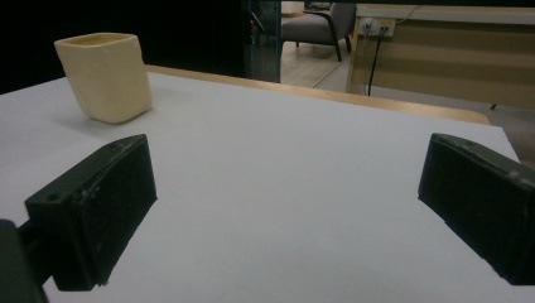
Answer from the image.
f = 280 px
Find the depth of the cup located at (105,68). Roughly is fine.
Around 0.35 m
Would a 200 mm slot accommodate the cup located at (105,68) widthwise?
Yep
